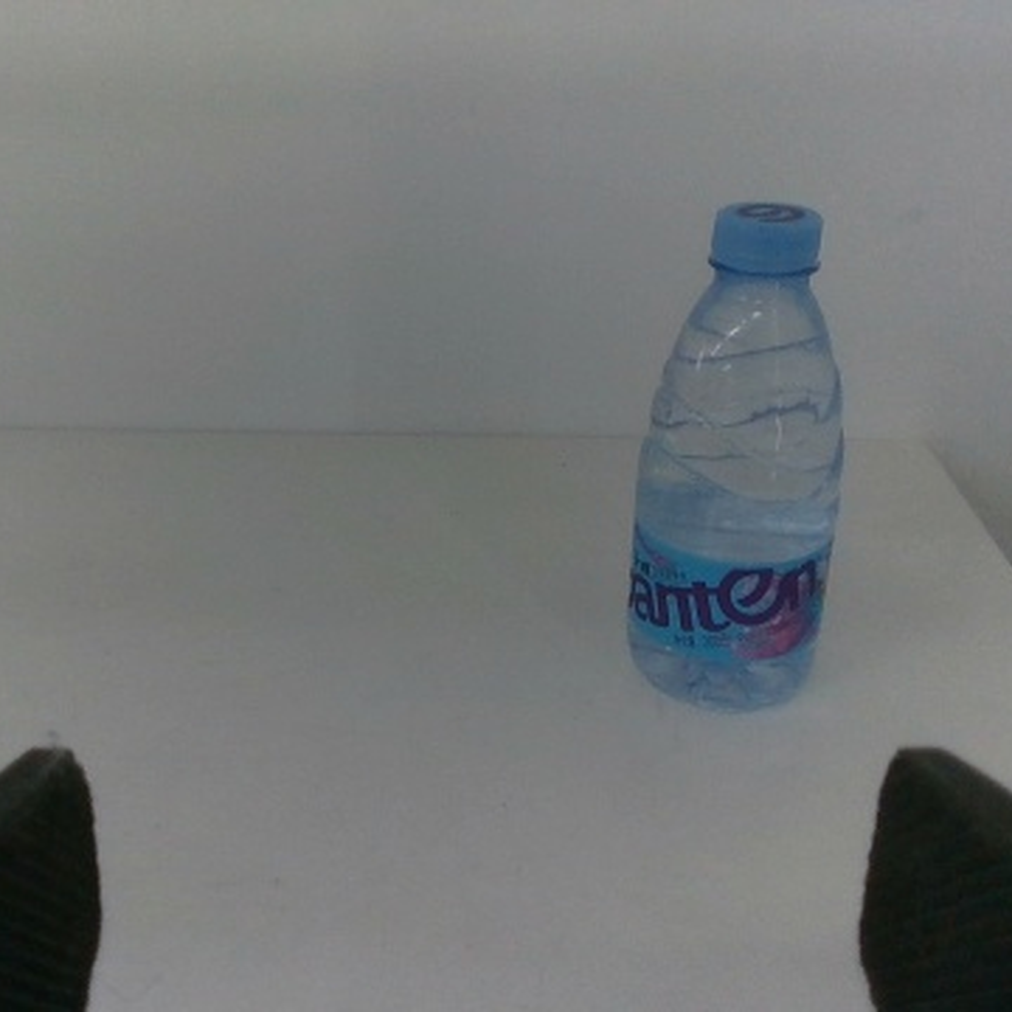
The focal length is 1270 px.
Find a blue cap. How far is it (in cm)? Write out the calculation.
Location: (768, 234)
Edges: (712, 238), (819, 238)
Size in pixels = 819 - 712 = 107 px
True size ~ 3.1 cm
Distance = focal length * true size / size in pixels = 1270 * 3.1 / 107 = 36.8 cm
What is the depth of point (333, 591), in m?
0.517
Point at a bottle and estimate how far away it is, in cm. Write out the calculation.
Location: (737, 482)
Edges: (713, 708), (769, 205)
Size in pixels = sqrt((769 - 713)**2 + (708 - 205)**2) = 506 px
True size ~ 16.9 cm
Distance = focal length * true size / size in pixels = 1270 * 16.9 / 506 = 42.4 cm
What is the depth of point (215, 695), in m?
0.454
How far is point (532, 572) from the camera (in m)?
0.531
